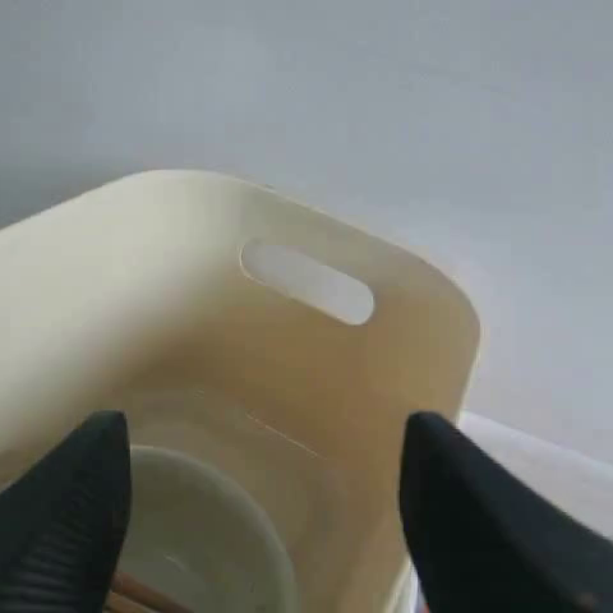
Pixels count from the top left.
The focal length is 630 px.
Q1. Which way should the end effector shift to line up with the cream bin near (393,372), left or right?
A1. right

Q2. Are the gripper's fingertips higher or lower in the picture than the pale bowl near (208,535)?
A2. higher

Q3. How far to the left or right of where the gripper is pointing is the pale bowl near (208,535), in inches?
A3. left 0.9

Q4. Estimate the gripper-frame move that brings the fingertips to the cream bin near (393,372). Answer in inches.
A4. right 2.5, then down 2.9, then forward 6.6

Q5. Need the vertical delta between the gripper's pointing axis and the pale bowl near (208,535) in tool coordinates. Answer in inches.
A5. down 4.8

